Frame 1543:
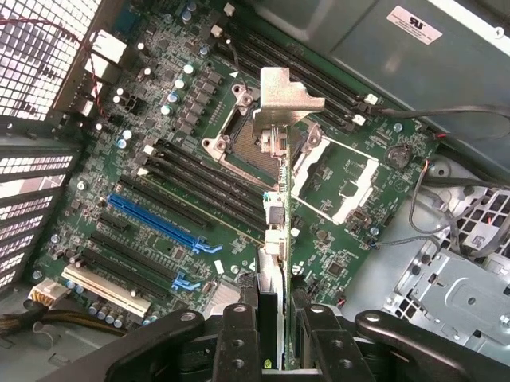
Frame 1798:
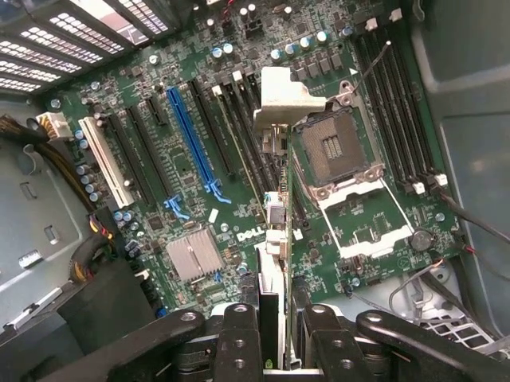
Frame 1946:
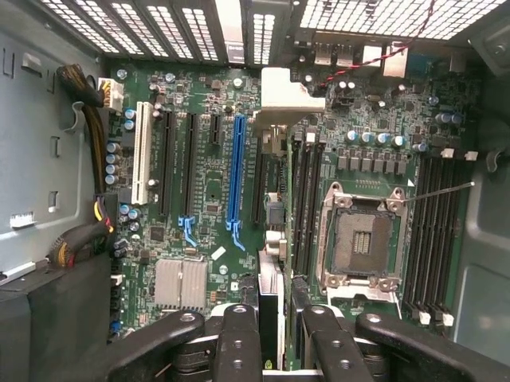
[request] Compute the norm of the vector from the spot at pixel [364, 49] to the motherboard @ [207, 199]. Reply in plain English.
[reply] Best guess: 17.6 centimetres.
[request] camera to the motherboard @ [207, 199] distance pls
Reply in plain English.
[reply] Approximately 27.7 centimetres.
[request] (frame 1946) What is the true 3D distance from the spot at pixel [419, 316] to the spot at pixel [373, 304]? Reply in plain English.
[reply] Looks like 3.8 centimetres.
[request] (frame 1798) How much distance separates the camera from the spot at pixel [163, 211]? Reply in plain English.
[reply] Approximately 30.3 centimetres.
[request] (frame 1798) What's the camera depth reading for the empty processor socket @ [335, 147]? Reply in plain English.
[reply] The camera is 28.4 centimetres from the empty processor socket @ [335, 147].
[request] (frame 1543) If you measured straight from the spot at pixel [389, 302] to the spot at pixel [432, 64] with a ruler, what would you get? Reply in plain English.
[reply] That's roughly 24.1 centimetres.
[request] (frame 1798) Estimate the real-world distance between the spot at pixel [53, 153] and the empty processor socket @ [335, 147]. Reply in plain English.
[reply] 24.9 centimetres or so.
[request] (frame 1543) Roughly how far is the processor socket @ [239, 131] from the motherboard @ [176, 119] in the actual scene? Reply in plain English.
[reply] Close to 5.9 centimetres.
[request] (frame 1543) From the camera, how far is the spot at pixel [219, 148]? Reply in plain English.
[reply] 28.3 centimetres from the camera.
